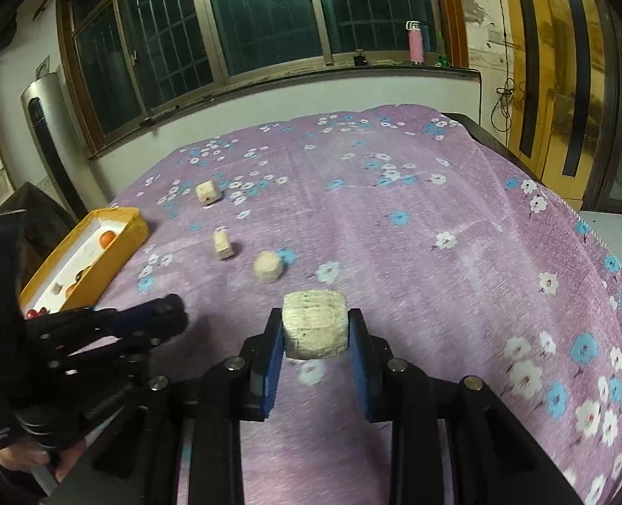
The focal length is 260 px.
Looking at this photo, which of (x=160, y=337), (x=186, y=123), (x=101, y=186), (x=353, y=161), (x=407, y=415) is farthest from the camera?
(x=101, y=186)

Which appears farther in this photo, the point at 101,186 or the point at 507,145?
the point at 101,186

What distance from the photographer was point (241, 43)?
3.383 feet

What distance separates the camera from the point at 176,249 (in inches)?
11.34

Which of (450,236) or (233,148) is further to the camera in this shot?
(233,148)

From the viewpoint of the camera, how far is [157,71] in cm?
117.8

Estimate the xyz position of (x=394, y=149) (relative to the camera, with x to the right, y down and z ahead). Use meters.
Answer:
(0.130, -0.161, 0.363)

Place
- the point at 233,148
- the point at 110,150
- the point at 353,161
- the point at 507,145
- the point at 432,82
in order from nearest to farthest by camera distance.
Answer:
the point at 353,161
the point at 233,148
the point at 432,82
the point at 507,145
the point at 110,150

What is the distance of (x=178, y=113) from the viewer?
3.915 feet

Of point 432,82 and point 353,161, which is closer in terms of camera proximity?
point 353,161

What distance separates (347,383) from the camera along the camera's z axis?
0.469 ft

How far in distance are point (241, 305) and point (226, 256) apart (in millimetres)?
64

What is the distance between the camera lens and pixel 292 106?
3.737 feet

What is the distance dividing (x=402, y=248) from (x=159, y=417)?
0.208 meters

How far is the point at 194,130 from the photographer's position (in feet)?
4.155

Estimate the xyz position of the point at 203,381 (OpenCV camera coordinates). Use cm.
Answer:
(-3.3, 3.9, 6.6)

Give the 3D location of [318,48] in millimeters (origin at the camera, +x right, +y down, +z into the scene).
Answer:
(32, -1040, 1003)

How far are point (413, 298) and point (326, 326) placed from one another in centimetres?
9.2

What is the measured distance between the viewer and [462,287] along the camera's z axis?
0.163 meters

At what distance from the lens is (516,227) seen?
0.203m

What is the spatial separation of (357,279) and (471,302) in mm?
90

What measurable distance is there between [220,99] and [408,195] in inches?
51.06

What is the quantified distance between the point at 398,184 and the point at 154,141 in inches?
65.07
